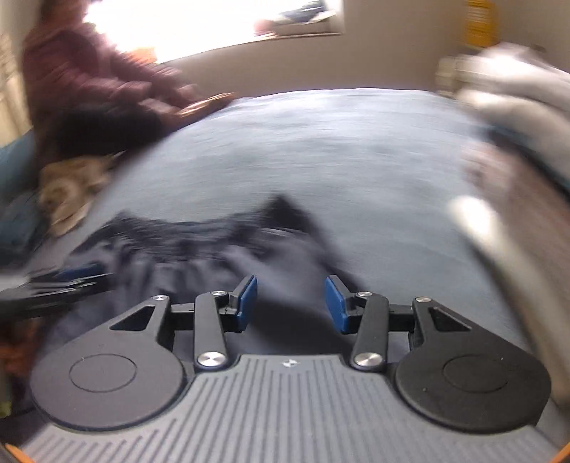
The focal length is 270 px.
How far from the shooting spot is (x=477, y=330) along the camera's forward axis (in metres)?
0.062

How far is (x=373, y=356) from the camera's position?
0.060 metres

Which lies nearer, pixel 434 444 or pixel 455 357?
pixel 434 444

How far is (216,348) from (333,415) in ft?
0.120

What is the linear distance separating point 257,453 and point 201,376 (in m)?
0.025

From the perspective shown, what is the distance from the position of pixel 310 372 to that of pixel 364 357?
1.5cm

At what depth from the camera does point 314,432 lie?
40 millimetres

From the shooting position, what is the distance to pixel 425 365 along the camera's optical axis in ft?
0.173

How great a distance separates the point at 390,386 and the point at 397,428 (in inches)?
0.48

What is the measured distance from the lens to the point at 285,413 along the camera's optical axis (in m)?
0.044

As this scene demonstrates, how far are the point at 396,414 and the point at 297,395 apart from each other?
0.82 inches

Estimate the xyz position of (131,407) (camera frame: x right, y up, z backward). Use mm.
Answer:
(-33, -35, -39)

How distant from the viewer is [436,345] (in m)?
0.060

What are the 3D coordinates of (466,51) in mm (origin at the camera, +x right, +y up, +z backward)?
(854, 912, -814)

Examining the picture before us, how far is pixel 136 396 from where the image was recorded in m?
0.042

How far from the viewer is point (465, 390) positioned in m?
0.042

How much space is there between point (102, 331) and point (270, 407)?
57mm

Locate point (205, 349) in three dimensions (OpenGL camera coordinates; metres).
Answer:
(-0.023, -0.029, -0.065)

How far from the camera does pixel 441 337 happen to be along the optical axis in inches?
2.46
